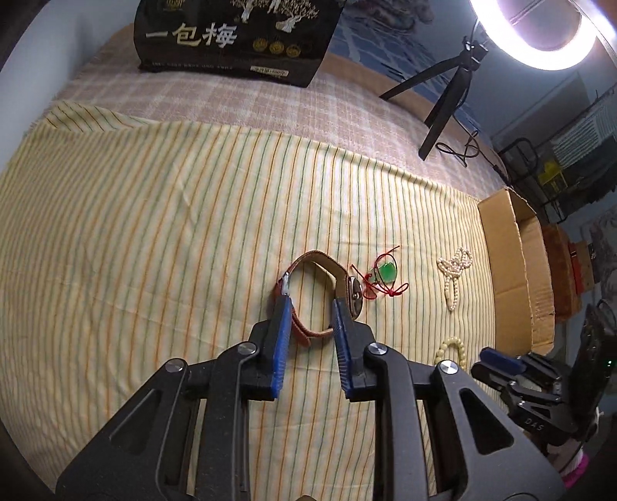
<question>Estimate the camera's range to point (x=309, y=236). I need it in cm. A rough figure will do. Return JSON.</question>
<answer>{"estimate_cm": 18}</answer>
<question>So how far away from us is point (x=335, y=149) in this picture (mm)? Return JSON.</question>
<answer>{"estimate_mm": 221}</answer>
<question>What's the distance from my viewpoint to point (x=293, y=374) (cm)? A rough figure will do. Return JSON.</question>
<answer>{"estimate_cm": 14}</answer>
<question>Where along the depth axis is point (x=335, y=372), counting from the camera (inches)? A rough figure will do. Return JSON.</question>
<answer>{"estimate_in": 6}</answer>
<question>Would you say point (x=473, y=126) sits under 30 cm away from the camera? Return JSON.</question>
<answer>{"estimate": false}</answer>
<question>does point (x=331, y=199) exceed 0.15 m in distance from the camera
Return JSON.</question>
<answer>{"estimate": true}</answer>
